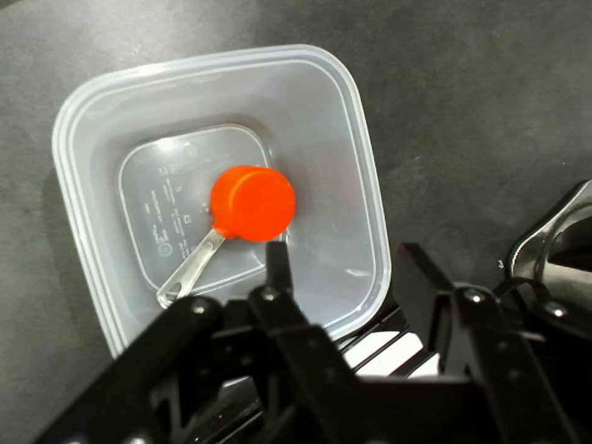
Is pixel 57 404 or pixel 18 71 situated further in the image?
pixel 57 404

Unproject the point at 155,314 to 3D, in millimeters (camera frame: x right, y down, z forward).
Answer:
(-96, 63, 302)

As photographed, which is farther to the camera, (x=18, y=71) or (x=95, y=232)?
(x=18, y=71)

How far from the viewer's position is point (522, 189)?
1.517 ft

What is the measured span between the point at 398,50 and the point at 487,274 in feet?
0.746

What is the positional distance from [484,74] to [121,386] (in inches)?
17.22

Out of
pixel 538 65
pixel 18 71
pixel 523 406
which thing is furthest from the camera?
pixel 538 65

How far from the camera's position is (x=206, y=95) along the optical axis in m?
0.271

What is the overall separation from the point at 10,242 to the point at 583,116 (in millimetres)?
540

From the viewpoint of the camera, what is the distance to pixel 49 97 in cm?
27.9

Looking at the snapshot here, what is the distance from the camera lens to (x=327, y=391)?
0.267 ft

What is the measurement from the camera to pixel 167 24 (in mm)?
306

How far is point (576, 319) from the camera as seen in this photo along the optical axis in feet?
0.391

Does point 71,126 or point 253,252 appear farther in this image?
point 253,252

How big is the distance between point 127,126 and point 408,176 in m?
0.240

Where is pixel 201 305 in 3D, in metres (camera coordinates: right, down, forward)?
(-0.024, 0.021, 0.114)

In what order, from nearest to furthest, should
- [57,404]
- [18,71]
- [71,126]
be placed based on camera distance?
[71,126]
[18,71]
[57,404]

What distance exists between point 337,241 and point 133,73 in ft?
0.544

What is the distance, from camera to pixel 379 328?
0.345 meters

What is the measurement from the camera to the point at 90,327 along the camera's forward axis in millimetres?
301

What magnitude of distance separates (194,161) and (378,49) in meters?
0.184

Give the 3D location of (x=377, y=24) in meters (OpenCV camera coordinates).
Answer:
(0.067, -0.163, 0.379)

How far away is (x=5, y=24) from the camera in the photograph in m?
0.265
